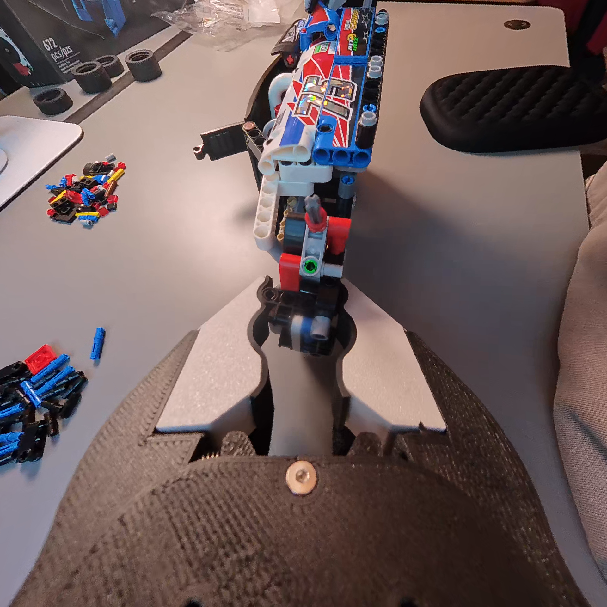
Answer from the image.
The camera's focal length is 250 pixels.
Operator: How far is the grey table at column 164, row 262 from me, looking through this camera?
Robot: 22.4 cm.
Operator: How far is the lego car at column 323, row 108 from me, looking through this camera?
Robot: 10.7 cm.
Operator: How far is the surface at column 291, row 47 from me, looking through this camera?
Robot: 14.6 cm.
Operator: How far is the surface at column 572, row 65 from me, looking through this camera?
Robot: 69.3 cm.
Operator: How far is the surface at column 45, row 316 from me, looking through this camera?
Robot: 20.6 cm.
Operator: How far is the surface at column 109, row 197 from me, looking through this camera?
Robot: 26.4 cm.
